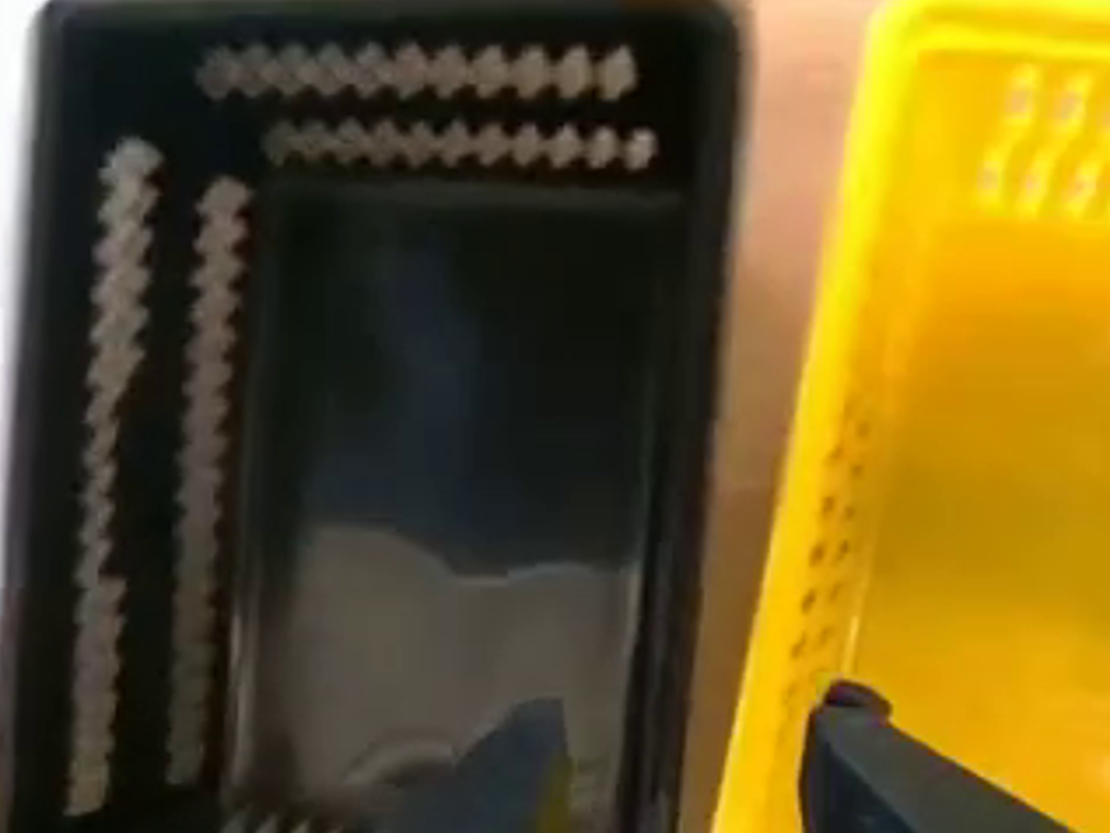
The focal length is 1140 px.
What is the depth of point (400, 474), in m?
0.230
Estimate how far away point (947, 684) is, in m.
0.199
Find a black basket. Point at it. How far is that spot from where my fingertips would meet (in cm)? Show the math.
Where the fingertips would meet: at (695, 745), depth ≈ 10.9 cm
Black basket: at (379, 201), depth ≈ 22.8 cm
Ahead = object depth - fingertip depth = 22.8 - 10.9 = 11.9 cm
Right of the fingertips ≈ -5.1 cm
Down from the fingertips ≈ -8.9 cm
Total distance = sqrt(ahead^2 + right^2 + down^2) = sqrt(11.9^2 + (-5.1)^2 + (-8.9)^2) = 15.7 cm
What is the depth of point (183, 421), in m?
0.217
